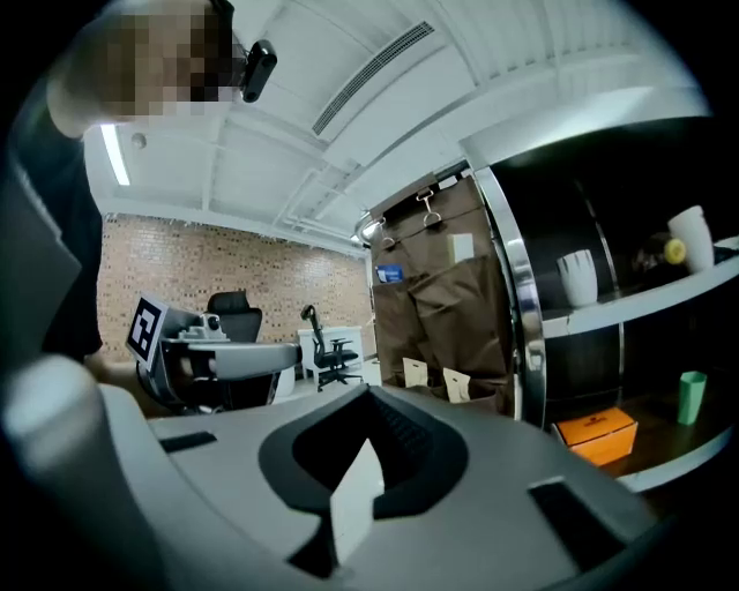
1. Given pixel (440, 199) and pixel (253, 287), return the one farther from the camera.
pixel (253, 287)
2. depth from camera for pixel (288, 305)
9.1ft
3. What is the distance between pixel (295, 335) and pixel (383, 240), measured point to point?
9.3ft
4. Could you check if pixel (346, 372) is closer to the camera than 5ft? Write 1 for yes and 0 for no.
0
5. When you look at this photo, can you tell me which of the two, pixel (377, 191) or pixel (383, 240), is positioned farther away from the camera that took it?
pixel (377, 191)
6. Find the distance between pixel (295, 335) and the camera.
9.0ft
